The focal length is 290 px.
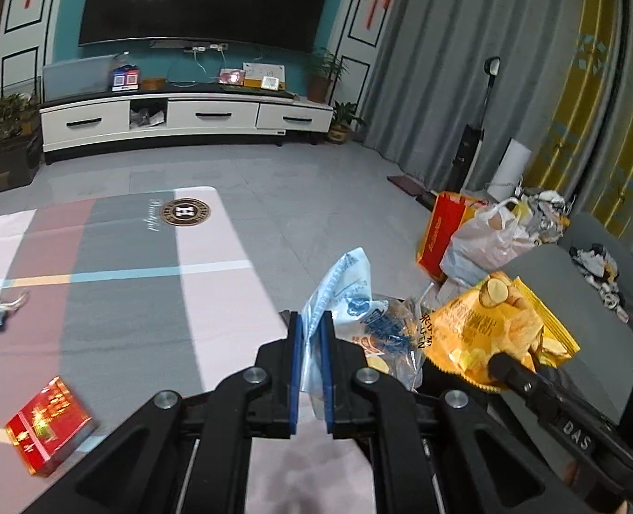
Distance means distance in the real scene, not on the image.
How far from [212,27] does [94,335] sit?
198.8cm

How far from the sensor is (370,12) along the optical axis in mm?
1751

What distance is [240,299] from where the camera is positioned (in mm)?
330

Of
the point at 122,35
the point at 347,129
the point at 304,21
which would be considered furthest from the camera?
the point at 347,129

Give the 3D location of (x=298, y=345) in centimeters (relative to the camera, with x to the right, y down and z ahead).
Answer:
(-0.6, 3.1, 9.8)

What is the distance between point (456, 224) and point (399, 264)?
310mm

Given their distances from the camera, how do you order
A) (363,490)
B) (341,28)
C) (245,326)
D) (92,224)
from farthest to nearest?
1. (341,28)
2. (92,224)
3. (245,326)
4. (363,490)

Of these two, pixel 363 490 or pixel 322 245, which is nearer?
pixel 363 490

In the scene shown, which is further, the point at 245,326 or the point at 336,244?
the point at 336,244

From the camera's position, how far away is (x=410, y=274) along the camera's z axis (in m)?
1.189

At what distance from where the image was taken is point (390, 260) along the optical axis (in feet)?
4.058

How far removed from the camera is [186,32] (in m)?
1.278

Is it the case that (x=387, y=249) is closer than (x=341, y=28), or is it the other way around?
(x=387, y=249)

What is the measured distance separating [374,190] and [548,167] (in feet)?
3.881

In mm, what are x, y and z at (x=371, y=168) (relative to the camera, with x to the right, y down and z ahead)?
(425, -683, 2124)

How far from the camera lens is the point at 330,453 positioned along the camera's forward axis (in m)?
0.216

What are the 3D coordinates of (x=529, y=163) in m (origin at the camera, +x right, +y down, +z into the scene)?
(1.349, -0.577, 1.376)

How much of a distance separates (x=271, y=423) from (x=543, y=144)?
1.987 m

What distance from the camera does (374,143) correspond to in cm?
252.4

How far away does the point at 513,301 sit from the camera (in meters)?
0.197

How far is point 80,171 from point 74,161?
17.6 centimetres

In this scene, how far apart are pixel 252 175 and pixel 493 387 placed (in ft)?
5.067

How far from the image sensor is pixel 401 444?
5.2cm
